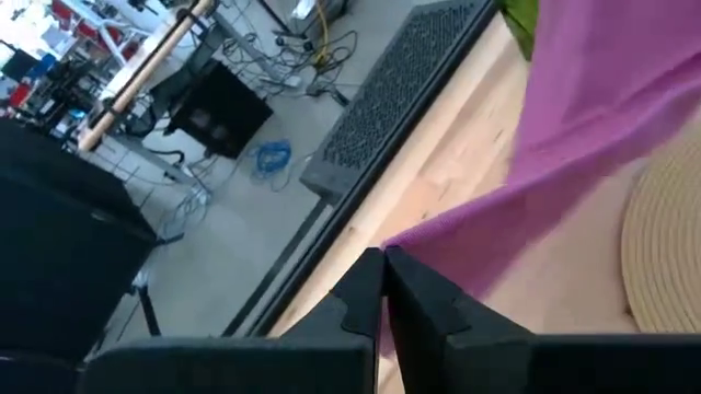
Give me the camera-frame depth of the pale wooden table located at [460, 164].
about 17.4 inches
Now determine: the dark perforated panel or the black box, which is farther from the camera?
the black box
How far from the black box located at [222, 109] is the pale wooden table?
about 88.3 inches
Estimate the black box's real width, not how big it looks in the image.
about 19.0 inches
